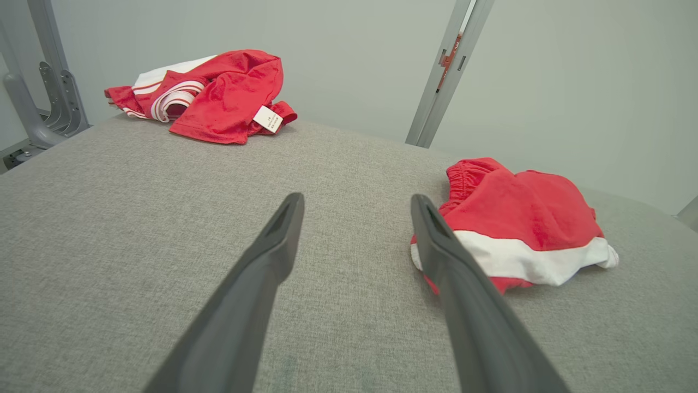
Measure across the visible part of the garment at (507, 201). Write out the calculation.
Physical span ≈ 15.9 cm
Opposite edges: (475, 159), (567, 279)
Apparent span = √((567 − 475)² + (279 − 159)²) = 151 px
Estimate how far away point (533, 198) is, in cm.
24.9
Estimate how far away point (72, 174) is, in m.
0.238
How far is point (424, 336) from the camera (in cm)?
18.4
